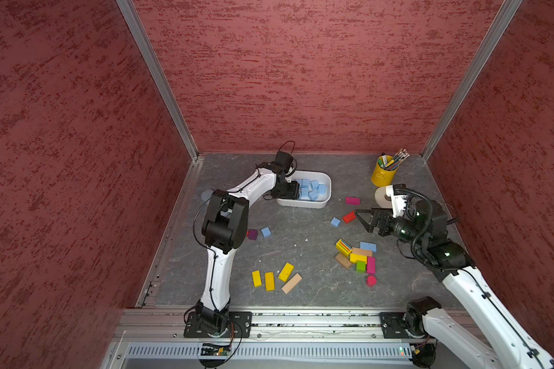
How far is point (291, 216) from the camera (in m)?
1.009
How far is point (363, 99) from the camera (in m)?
1.010
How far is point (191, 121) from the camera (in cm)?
111.8
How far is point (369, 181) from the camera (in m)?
1.128
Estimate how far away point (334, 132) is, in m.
1.146
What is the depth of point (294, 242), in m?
0.934
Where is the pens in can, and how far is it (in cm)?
(389, 163), 102.6 cm
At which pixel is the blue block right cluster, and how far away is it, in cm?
(364, 245), 92.3 cm
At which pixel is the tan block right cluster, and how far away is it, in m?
(361, 252), 0.903 m
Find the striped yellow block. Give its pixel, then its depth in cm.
(341, 245), 90.2 cm
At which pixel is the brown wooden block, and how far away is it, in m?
(341, 258), 0.884 m
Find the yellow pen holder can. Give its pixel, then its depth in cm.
(386, 168), 105.0 cm
